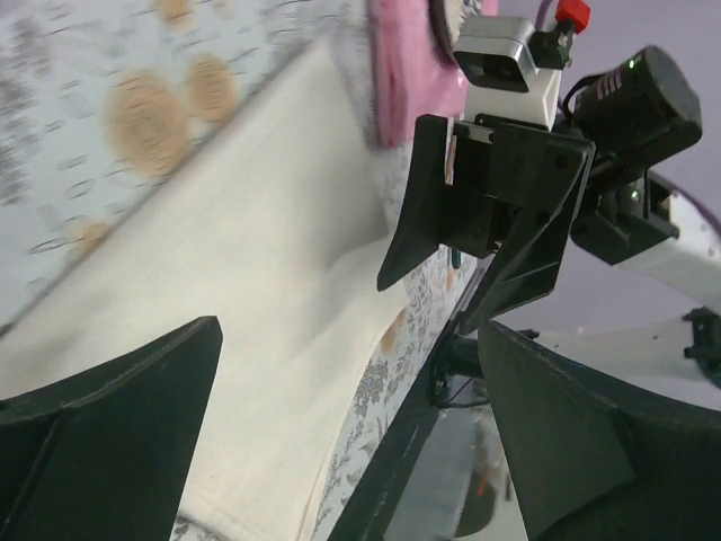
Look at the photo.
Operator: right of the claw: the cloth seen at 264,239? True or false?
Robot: false
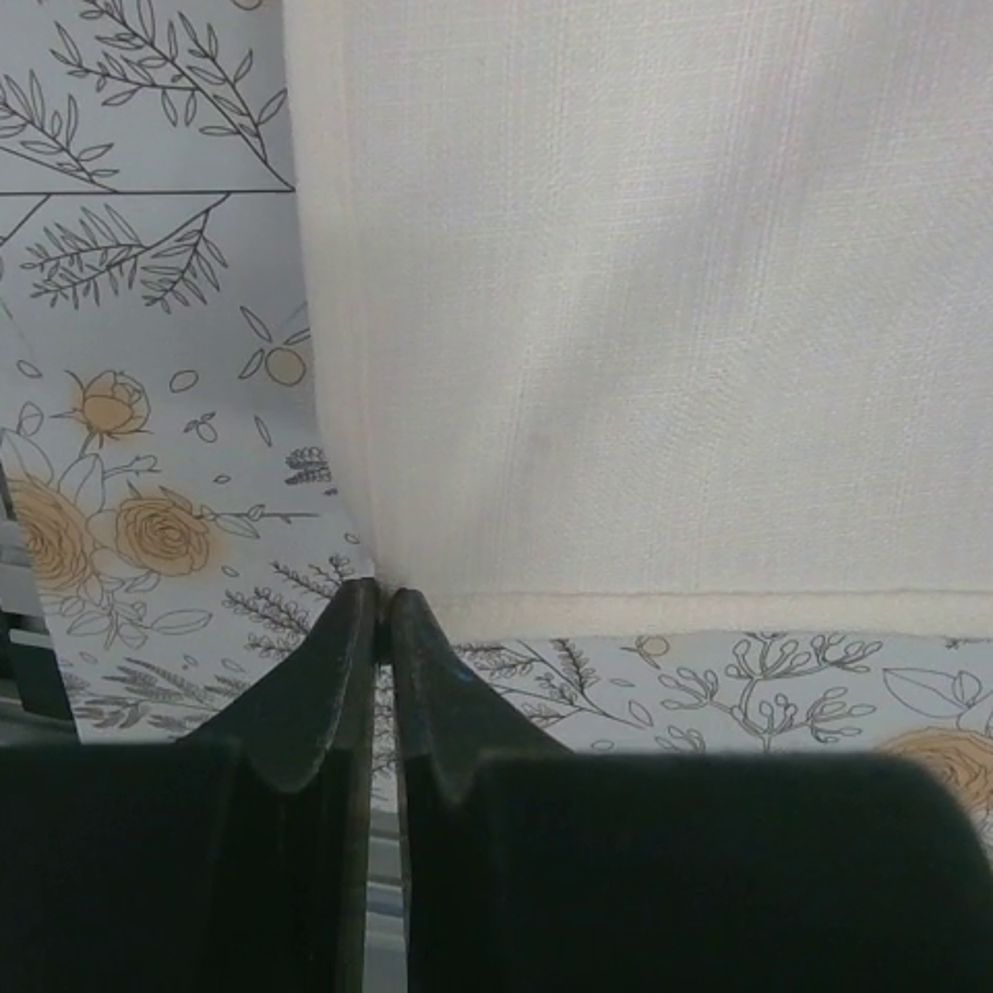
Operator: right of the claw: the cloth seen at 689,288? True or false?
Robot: true
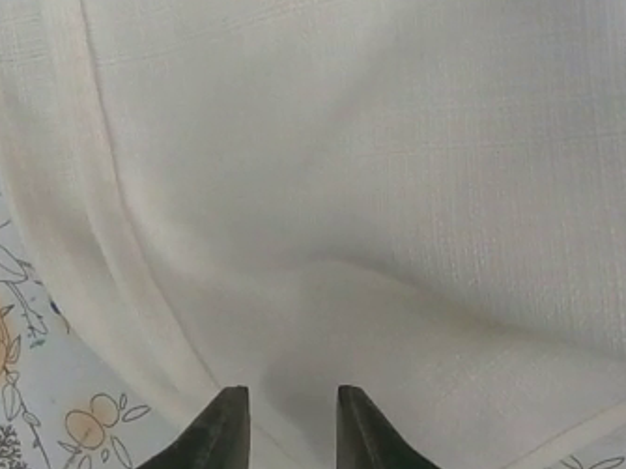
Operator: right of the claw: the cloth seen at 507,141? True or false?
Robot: true
